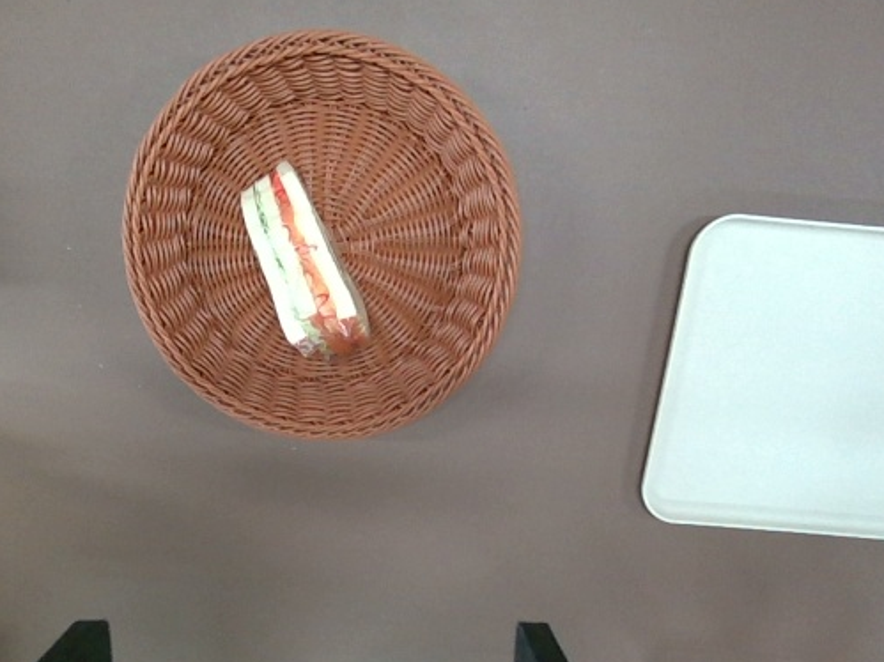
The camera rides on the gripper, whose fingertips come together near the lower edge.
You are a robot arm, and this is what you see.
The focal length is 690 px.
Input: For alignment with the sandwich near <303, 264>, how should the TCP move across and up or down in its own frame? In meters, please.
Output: Move the gripper 0.031 meters left and 0.101 meters up.
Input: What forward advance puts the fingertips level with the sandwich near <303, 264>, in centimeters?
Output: Looks like 32.7 centimeters.
